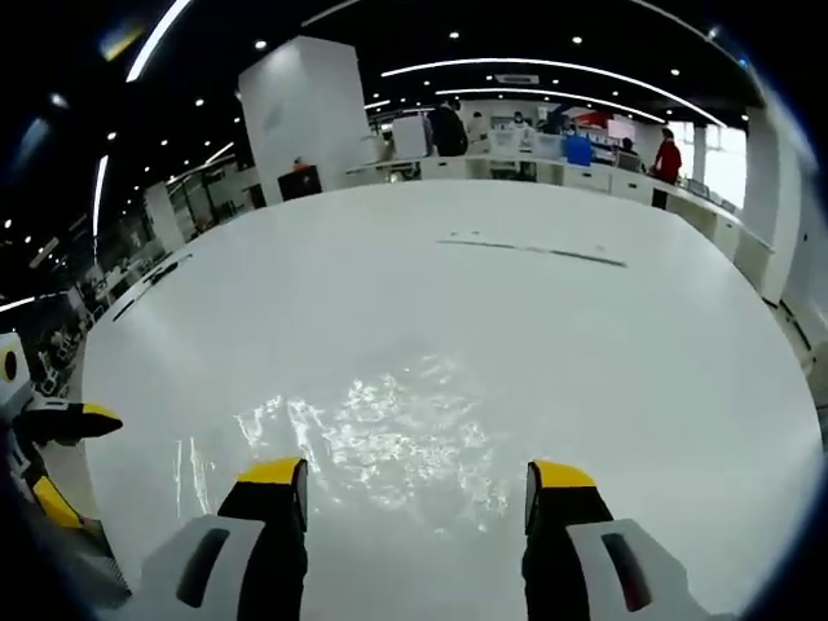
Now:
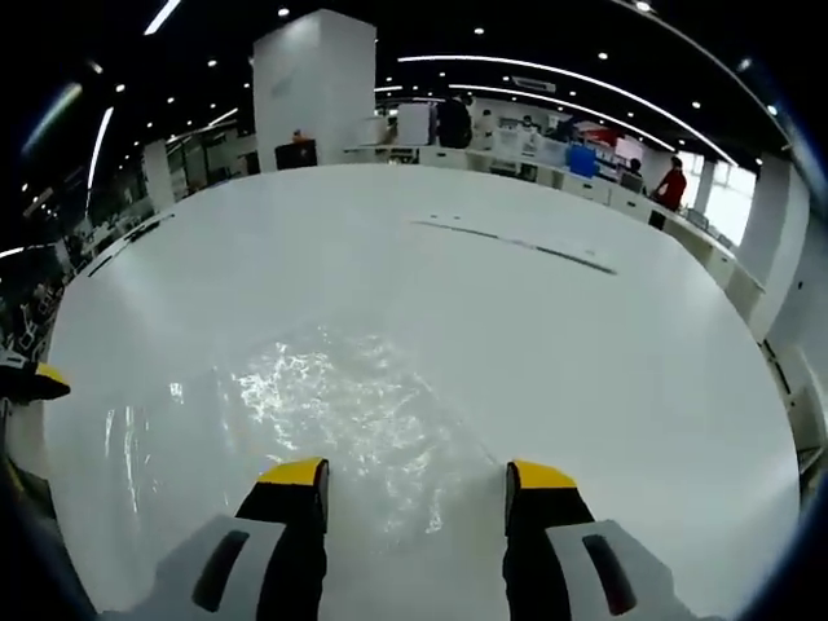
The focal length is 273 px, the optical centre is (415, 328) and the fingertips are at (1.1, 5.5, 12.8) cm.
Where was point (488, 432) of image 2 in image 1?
[528, 433]
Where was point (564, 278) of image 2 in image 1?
[581, 278]
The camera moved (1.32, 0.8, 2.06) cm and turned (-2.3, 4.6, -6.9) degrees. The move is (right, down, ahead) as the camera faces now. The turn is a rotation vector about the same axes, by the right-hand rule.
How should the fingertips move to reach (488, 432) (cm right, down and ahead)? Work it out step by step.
Match in image 1: (528, 433)
Lens distortion: too large to triangulate
Estimated depth ≈ 14.3 cm
Right of the camera ≈ 4.1 cm
Down from the camera ≈ 5.9 cm
Offset = (right, down, depth) - fingertips = (4.1, 5.9, 14.3) - (1.1, 5.5, 12.8) = (3.0, 0.4, 1.5) cm
Between the fingers? no
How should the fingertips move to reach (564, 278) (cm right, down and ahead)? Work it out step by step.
Match in image 1: (581, 278)
Lens distortion: too large to triangulate
Estimated depth ≈ 28.0 cm
Right of the camera ≈ 17.3 cm
Down from the camera ≈ -5.8 cm
Offset = (right, down, depth) - fingertips = (17.3, -5.8, 28.0) - (1.1, 5.5, 12.8) = (16.2, -11.3, 15.2) cm
Between the fingers? no
